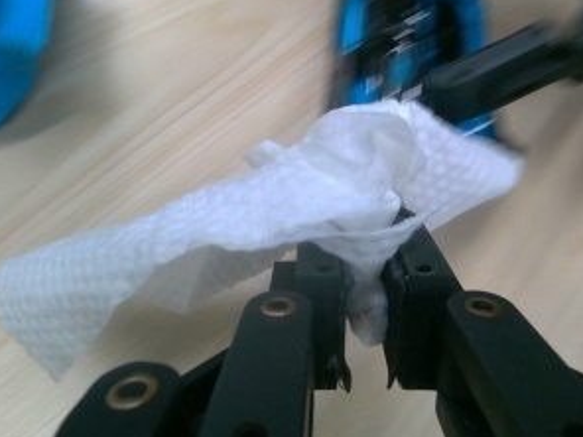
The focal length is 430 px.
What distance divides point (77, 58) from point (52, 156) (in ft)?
0.154

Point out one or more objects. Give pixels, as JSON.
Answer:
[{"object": "wipe", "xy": [292, 213]}]

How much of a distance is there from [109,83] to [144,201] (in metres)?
0.055

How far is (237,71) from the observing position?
0.185m

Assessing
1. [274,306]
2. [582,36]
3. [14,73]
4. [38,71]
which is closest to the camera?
[274,306]

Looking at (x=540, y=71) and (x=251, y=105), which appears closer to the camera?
(x=540, y=71)

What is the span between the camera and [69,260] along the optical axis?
0.293ft

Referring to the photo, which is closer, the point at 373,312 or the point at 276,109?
the point at 373,312

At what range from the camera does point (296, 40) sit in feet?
0.643

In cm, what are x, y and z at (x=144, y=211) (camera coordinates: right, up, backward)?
(-5.2, 0.3, -15.5)

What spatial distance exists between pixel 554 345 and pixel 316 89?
13.9cm

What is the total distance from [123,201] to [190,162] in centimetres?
2.8

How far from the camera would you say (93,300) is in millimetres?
90

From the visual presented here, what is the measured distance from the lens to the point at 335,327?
7.4cm

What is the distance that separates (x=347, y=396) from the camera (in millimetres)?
138

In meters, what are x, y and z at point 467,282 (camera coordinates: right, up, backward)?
(0.067, -0.024, -0.158)

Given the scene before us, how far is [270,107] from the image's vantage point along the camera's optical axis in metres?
0.179

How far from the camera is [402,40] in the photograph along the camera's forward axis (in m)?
0.160
